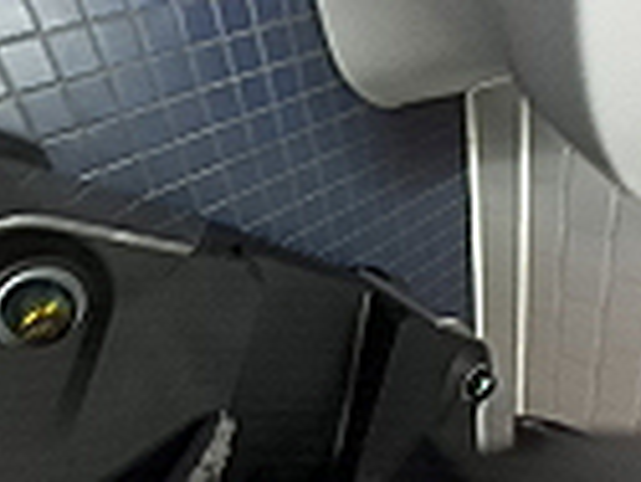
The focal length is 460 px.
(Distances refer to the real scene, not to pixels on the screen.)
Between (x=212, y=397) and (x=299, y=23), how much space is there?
519 millimetres

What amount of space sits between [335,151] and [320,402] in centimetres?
40.2

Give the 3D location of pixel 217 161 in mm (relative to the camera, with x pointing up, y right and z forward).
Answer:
(108, -140, 619)

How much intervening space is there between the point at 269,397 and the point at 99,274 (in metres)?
0.230

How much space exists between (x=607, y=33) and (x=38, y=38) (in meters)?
0.521

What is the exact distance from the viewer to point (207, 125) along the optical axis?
596 mm

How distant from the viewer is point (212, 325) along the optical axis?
0.354 metres

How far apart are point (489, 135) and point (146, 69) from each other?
25.87 inches

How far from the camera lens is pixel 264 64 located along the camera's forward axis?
0.627 metres

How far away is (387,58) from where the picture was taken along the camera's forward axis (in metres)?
0.662

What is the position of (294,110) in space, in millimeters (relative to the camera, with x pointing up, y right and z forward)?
(191, -39, 676)

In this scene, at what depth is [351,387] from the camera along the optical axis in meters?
0.523

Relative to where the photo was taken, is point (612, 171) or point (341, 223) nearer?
point (612, 171)

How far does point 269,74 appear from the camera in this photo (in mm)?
635

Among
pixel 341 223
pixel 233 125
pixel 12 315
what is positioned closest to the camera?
pixel 12 315

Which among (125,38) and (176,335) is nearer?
(176,335)

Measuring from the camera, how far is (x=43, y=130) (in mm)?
482

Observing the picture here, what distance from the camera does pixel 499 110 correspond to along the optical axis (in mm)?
888

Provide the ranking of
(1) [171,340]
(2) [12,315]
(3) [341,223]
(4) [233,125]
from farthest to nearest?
(3) [341,223] > (4) [233,125] > (1) [171,340] > (2) [12,315]

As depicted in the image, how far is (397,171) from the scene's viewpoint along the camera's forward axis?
2.742 ft

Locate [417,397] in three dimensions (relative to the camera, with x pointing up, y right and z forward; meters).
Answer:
(-0.181, 0.111, 0.537)

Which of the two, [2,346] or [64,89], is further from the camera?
[64,89]

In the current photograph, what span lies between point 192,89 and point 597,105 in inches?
17.05
